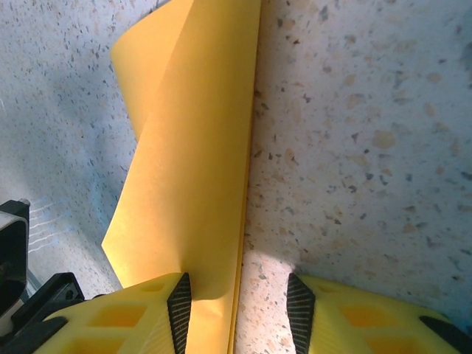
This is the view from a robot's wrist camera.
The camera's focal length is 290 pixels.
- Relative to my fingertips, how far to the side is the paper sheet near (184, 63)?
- Left by 1.6 cm.
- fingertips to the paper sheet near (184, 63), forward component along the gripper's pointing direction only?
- 1.6 cm.
